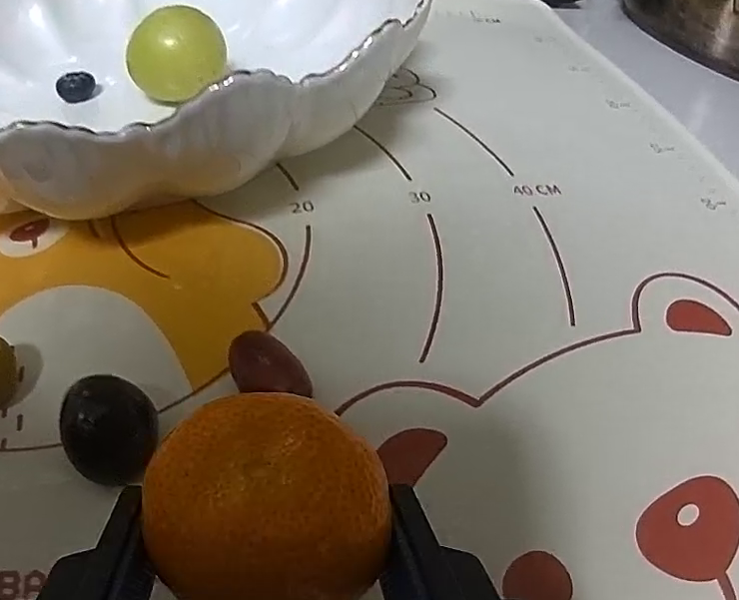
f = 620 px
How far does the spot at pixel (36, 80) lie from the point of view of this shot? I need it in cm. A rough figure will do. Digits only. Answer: 31
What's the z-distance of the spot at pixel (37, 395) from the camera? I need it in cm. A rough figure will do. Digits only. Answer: 17
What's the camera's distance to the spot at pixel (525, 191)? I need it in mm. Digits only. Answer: 267
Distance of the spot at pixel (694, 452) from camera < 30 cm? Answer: yes
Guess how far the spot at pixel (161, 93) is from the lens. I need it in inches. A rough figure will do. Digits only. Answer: 11
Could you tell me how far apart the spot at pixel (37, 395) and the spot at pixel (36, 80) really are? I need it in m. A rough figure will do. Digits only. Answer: 0.23
